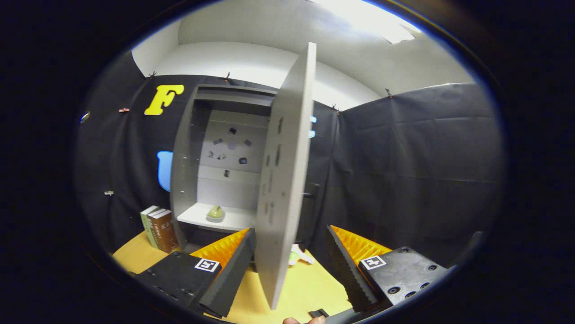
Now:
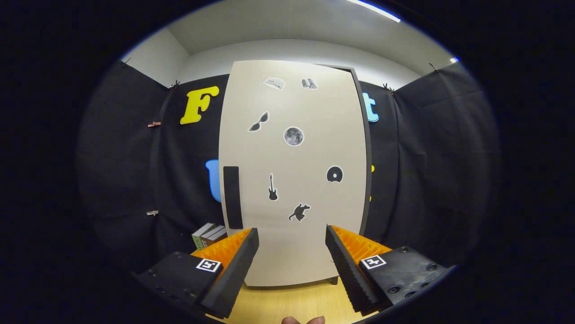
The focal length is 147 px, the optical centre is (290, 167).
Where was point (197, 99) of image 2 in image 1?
[164, 94]
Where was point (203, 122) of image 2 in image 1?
[164, 116]
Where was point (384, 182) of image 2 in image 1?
[312, 193]
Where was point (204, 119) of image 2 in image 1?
[165, 113]
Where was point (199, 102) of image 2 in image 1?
[164, 97]
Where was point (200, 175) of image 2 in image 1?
[150, 163]
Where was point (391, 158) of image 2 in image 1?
[320, 171]
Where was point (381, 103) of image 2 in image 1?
[323, 122]
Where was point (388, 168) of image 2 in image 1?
[316, 180]
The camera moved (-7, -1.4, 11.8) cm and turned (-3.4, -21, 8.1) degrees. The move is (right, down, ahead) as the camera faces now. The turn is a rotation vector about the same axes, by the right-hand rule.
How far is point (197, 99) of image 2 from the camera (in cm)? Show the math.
In image 1: (164, 94)
Lens distortion: too large to triangulate
Depth by eye ≈ 61.2 cm
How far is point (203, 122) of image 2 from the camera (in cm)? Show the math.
In image 1: (164, 116)
Lens distortion: too large to triangulate
Depth by eye ≈ 61.5 cm
